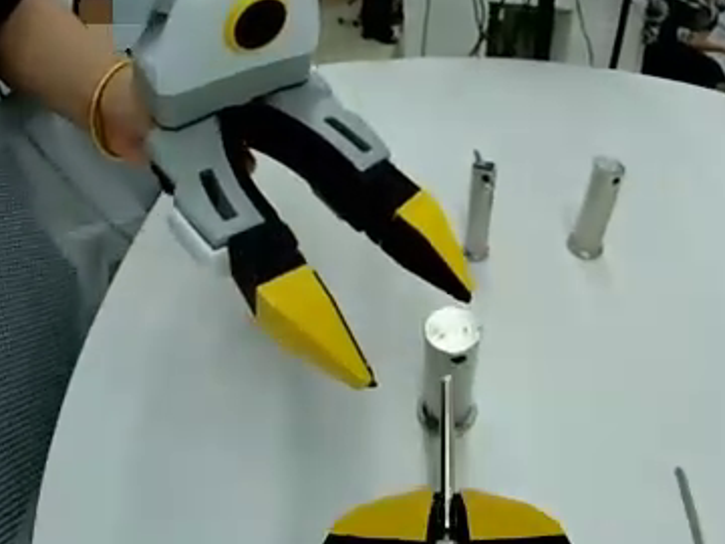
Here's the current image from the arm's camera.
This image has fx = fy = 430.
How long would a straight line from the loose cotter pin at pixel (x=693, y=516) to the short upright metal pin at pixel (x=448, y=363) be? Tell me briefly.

approx 5.5 inches

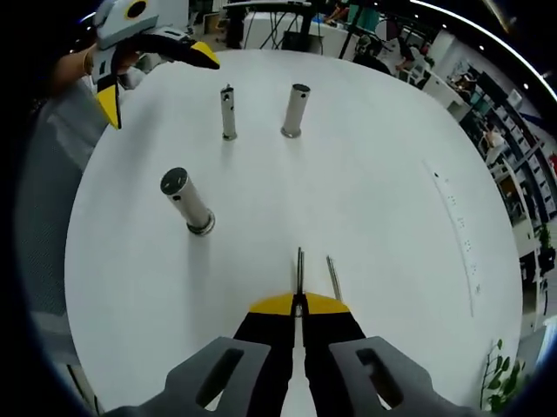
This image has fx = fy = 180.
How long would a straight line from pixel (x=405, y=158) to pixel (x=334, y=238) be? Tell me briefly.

approx 7.6 inches

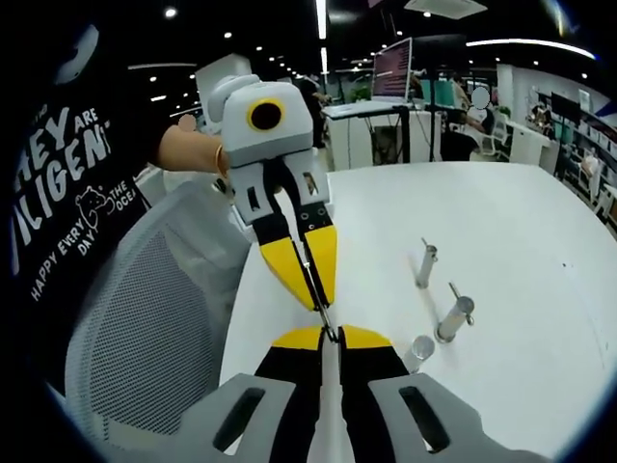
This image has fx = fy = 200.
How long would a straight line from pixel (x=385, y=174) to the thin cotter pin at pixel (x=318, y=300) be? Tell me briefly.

approx 18.1 inches

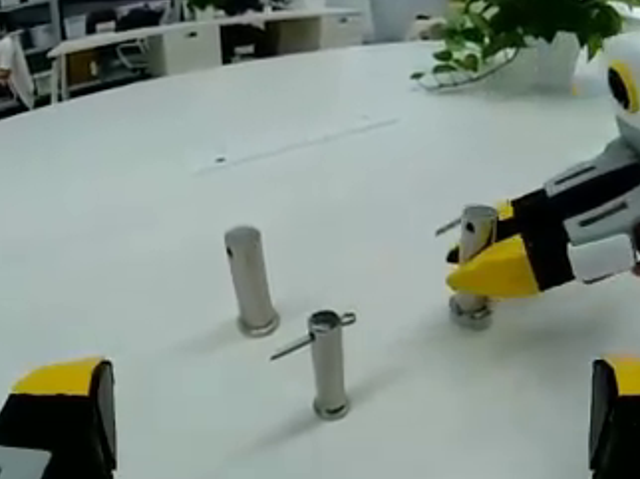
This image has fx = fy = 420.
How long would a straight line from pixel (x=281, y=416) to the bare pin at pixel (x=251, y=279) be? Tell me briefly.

approx 2.9 inches

